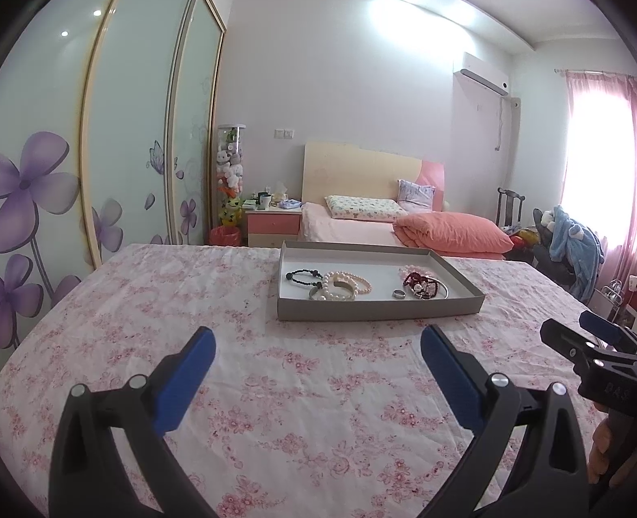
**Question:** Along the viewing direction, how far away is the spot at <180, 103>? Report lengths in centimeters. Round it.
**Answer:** 123

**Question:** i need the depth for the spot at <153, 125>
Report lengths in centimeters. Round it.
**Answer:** 101

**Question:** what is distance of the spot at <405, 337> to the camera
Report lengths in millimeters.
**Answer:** 299

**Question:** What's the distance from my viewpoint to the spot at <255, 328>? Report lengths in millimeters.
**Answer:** 294

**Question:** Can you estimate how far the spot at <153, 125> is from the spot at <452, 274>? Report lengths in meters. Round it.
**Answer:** 1.52

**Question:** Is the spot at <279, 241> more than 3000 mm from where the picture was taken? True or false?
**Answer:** False.

